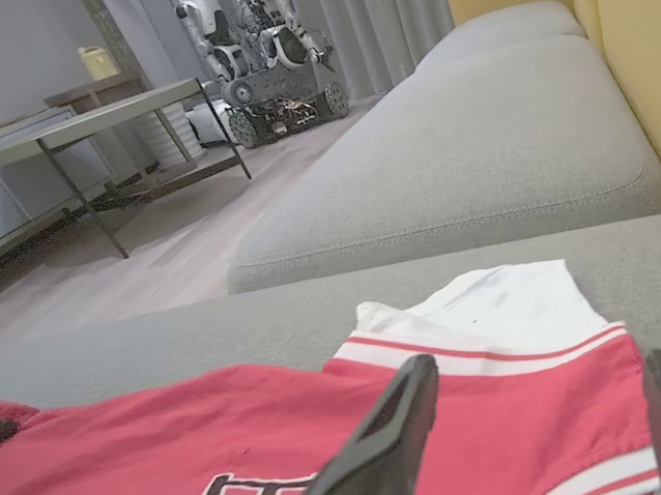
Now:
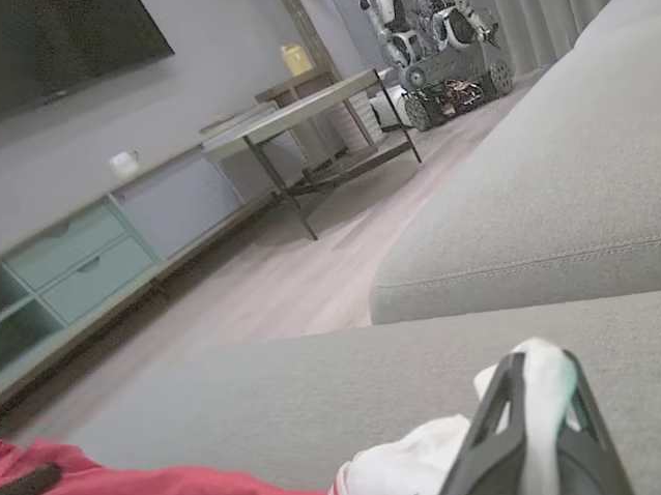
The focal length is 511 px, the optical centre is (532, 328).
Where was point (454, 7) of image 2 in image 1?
[284, 26]
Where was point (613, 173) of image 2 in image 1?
[466, 163]
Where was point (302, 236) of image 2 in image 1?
[107, 254]
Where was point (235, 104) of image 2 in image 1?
[18, 107]
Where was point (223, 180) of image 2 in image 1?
[3, 191]
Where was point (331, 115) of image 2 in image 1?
[139, 126]
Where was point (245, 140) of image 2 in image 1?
[37, 143]
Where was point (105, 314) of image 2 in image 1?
out of view
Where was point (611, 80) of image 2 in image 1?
[456, 96]
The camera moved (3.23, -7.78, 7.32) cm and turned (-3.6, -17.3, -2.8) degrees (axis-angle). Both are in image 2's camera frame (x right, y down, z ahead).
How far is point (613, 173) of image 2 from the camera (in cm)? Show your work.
Match in image 1: (466, 163)
Lens distortion: small
Corrected for the turn = (466, 163) rotated by (3.6, 17.3, 2.8) degrees = (631, 126)
Parallax in y = 126 - 173 = -47 px
Pixels from centre = 126 - 328 = -202 px
Depth = (focal length * move down - pixels from centre * move ahead) / parallax = (511 * (-7.78) - (-202) * 7.32) / (-47) = (-3975.58 - (-1478.64)) / (-47) = -2496.94 / (-47) = 53.1 cm
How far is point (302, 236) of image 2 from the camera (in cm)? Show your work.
Match in image 1: (107, 254)
Lens distortion: too large to triangulate
Estimated depth: about 223.1 cm
